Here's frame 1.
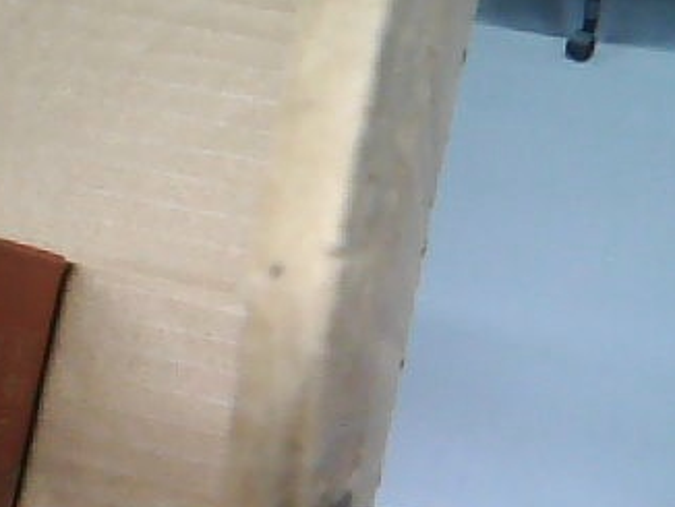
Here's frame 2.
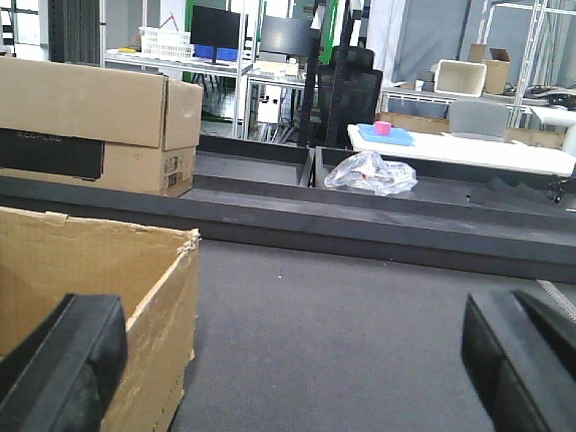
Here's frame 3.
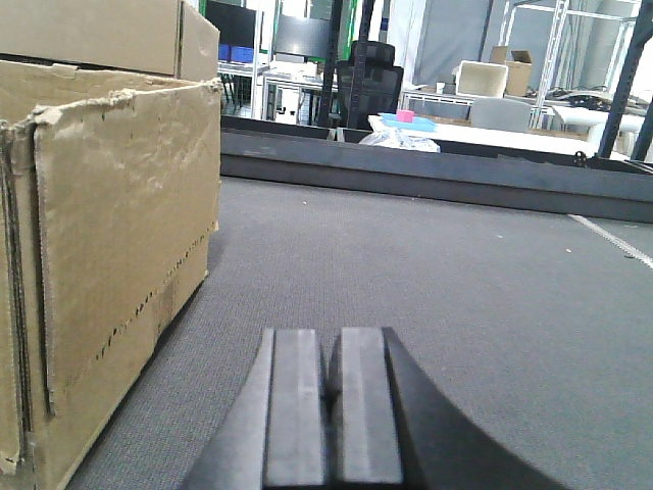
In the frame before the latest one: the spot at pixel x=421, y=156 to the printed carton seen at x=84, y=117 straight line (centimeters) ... 138
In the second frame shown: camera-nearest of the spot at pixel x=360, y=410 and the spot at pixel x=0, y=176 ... spot at pixel x=360, y=410
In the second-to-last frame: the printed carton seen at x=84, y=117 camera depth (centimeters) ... 89
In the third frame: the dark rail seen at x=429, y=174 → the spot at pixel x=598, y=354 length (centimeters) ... 48
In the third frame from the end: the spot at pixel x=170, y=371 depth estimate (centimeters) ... 25
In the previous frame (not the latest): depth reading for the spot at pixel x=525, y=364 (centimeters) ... 8
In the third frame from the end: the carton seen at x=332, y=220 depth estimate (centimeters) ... 8
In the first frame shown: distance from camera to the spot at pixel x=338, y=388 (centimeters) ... 9
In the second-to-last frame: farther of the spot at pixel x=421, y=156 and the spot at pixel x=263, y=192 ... spot at pixel x=421, y=156
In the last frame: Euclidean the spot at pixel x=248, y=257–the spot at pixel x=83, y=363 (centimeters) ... 33
